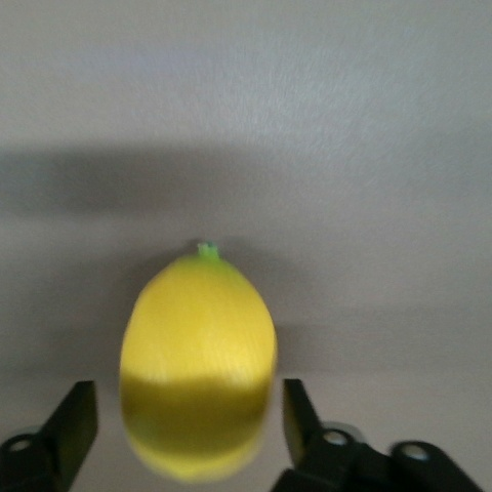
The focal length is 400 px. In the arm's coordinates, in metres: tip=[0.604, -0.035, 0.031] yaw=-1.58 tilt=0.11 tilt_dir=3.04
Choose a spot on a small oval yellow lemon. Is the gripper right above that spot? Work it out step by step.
Small oval yellow lemon: pixel (198, 363)
Where the gripper would land: (189, 391)
Gap right in the image ≈ 0.006 m
Gap up in the image ≈ 0.023 m
Image right, in the arm's axes = (cos(yaw), sin(yaw)) = (cos(-1.58), sin(-1.58)) = (-0.009, -1.000)
Image up, in the arm's axes = (-sin(yaw), cos(yaw)) = (1.000, -0.009)
Move = gap right * image right + gap up * image up = 0.006 * (-0.009, -1.000) + 0.023 * (1.000, -0.009) = (0.023, -0.006) m
Goal = tip + move = (0.604, -0.035) + (0.023, -0.006) = (0.627, -0.041) m
Length of the move = sqrt(0.023^2 + (-0.006)^2) = 0.024 m
Lined up (within 0.02 m)? 0.024 >= 0.02, so no
